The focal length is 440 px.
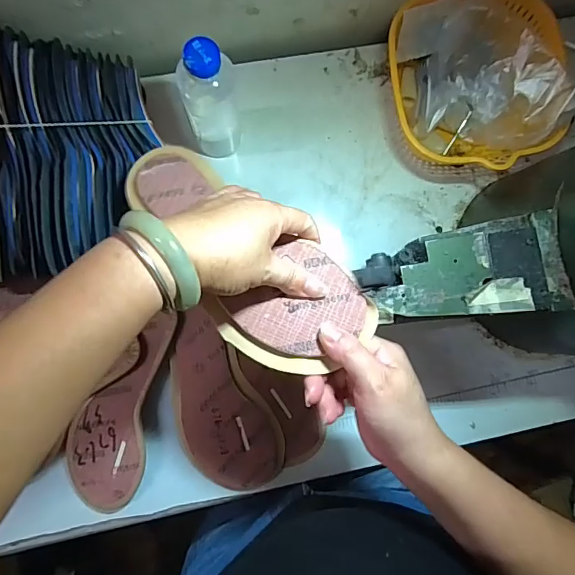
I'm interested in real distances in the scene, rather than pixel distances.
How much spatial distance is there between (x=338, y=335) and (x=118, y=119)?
33.3 centimetres

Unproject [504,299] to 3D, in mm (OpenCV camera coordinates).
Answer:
(181, 10, 363)

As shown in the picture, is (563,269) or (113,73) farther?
(113,73)

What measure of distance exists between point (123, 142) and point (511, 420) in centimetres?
55.5

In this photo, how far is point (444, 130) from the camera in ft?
1.798

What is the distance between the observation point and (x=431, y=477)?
31.3cm

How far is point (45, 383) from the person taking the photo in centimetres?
21.9

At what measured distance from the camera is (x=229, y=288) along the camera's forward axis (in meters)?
0.293

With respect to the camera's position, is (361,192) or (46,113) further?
(361,192)

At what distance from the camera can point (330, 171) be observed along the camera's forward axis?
554 mm

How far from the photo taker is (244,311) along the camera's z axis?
346mm

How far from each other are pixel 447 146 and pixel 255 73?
0.850 ft

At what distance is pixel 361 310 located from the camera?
34.7 cm

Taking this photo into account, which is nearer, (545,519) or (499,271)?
(545,519)

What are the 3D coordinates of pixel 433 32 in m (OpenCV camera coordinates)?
(0.165, -0.288, 0.490)

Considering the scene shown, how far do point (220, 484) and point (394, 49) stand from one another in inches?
20.94

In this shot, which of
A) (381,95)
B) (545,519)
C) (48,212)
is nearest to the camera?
(545,519)

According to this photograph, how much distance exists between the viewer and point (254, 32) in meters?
0.527

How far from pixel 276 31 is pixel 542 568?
1.920 ft

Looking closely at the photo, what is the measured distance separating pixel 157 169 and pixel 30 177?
0.418ft

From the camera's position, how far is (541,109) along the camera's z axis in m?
0.499

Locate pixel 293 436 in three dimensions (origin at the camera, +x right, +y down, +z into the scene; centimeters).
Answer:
(0.7, 17.3, 51.6)

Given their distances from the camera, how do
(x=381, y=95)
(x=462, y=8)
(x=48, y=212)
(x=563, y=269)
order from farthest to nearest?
(x=381, y=95), (x=462, y=8), (x=48, y=212), (x=563, y=269)
